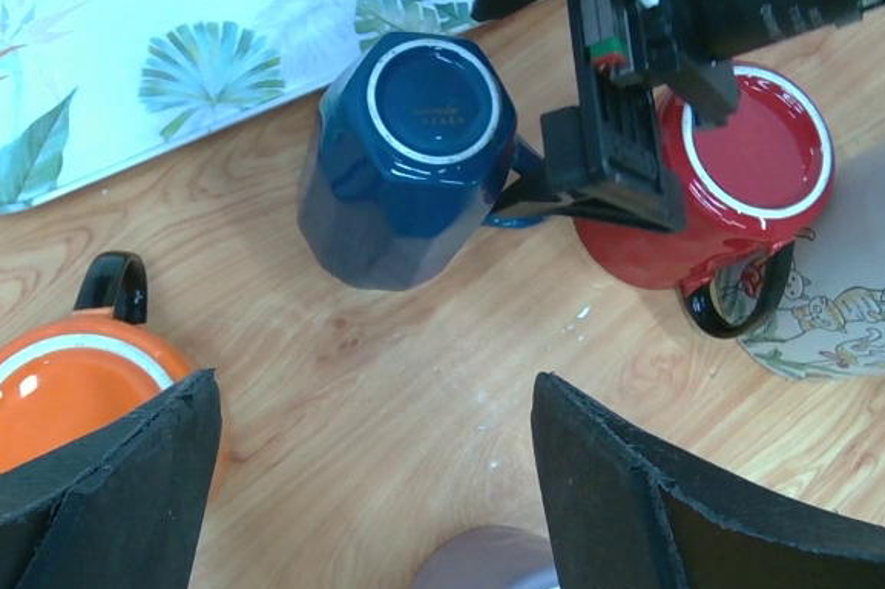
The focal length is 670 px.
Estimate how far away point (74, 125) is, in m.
0.313
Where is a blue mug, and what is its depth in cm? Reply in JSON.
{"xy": [414, 152], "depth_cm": 21.8}
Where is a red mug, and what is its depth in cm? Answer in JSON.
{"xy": [753, 164], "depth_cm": 27.5}
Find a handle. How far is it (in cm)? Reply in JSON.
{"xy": [112, 287], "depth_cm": 24.1}
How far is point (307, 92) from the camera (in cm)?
32.9
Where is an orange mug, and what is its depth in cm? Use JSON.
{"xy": [85, 367], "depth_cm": 21.6}
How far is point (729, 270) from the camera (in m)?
0.345
